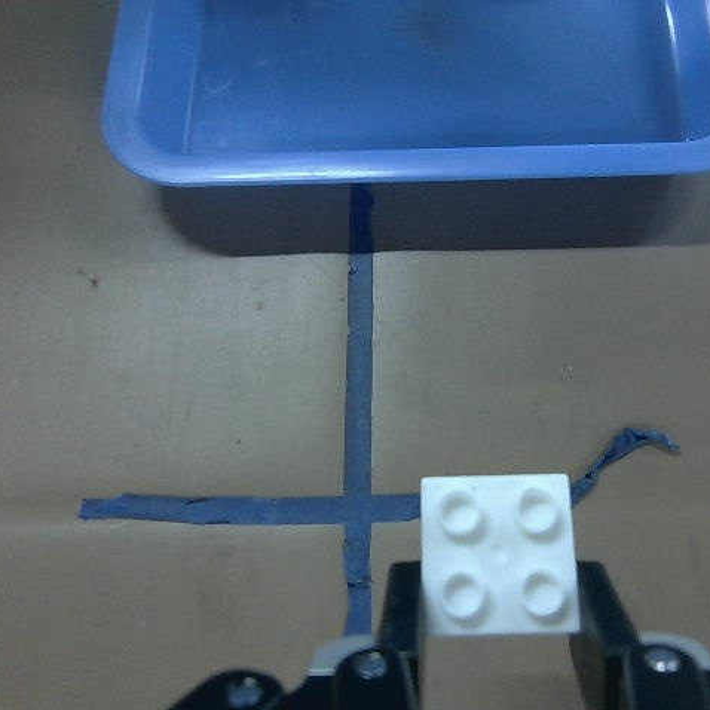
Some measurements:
Input: Would the tiny white square plastic brick seen at (499, 575) make it through a 1.4 centimeters-wide passage?
1. Yes
2. No
Output: 2.
Input: What is the depth value of the tiny white square plastic brick seen at (499, 575)?
1. 14.1 centimeters
2. 8.1 centimeters
Output: 1.
